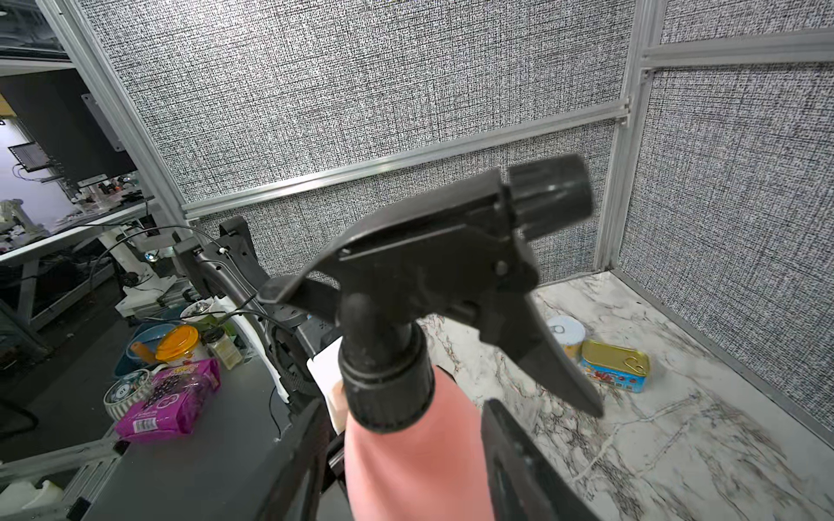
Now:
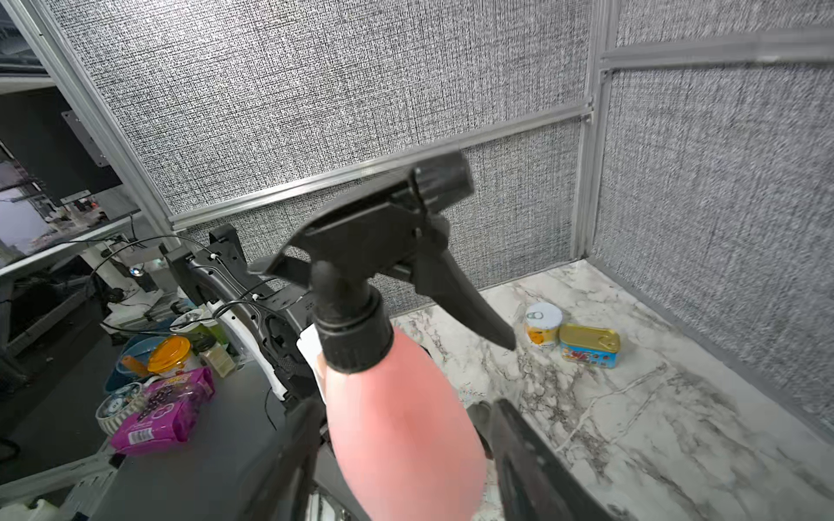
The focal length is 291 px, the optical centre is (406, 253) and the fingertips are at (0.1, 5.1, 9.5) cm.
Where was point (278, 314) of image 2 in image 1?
[287, 328]
